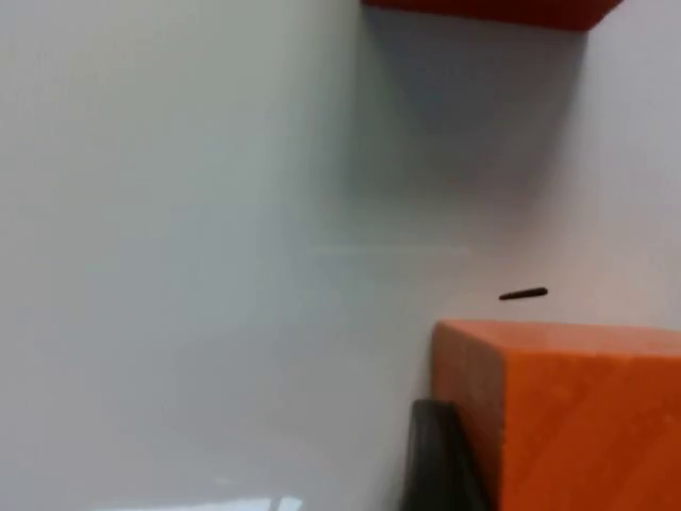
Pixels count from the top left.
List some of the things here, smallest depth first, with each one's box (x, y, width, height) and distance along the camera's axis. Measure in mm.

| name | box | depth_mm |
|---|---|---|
| orange block | [432, 322, 249, 189] | 86 |
| small black stick | [499, 287, 50, 14] | 132 |

